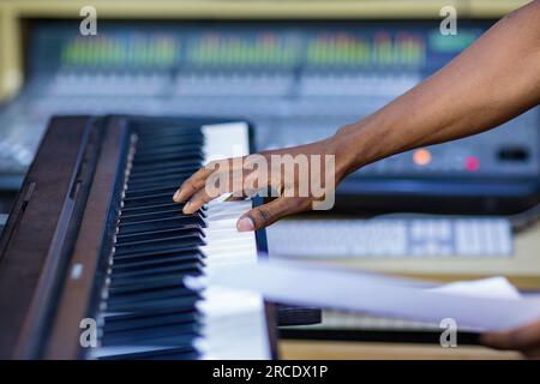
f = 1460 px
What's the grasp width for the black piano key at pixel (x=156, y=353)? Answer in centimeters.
about 1.0 cm
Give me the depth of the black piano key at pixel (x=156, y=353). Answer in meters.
about 1.349 m
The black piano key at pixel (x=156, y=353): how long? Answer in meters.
about 0.090 m
